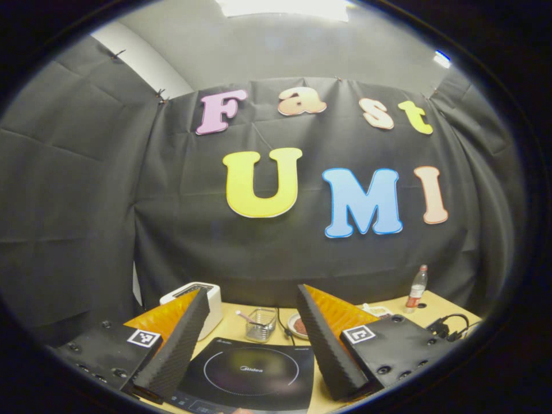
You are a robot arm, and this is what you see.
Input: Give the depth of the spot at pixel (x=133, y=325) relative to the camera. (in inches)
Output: Its depth is about 2.4 in.
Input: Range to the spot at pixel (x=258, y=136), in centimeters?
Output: The depth is 84.7 cm.
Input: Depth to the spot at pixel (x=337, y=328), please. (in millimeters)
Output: I'd estimate 78 mm.
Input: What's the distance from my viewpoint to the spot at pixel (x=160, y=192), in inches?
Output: I'd estimate 32.2 in.
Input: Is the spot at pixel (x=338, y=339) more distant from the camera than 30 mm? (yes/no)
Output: Yes.
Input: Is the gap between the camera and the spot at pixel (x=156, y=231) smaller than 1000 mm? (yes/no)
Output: Yes.
